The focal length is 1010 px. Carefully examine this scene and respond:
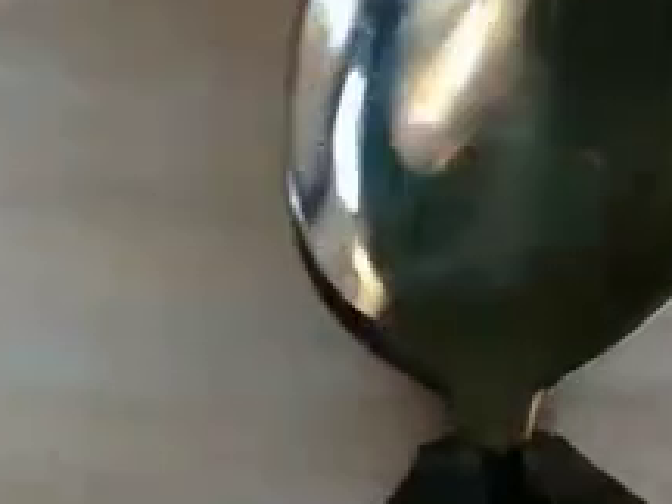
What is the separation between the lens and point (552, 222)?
92 millimetres

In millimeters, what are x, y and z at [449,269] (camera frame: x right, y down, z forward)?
(11, 2, 93)

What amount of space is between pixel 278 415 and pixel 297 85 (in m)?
0.034

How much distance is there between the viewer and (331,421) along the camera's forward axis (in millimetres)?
103

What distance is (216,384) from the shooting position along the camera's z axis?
0.102 m

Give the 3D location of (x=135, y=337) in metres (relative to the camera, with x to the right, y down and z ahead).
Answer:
(-0.019, 0.009, 0.100)

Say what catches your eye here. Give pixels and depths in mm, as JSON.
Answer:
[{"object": "spoon", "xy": [539, 76], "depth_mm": 89}]

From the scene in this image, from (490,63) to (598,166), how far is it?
1.4 cm

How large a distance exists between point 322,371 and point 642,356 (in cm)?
3.3

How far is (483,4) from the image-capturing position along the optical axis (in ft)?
0.288

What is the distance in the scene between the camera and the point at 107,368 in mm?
101

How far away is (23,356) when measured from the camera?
10.0cm

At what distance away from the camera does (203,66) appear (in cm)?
9.3

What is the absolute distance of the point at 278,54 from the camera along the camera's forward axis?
0.093 metres

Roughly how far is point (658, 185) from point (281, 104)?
3.5 centimetres
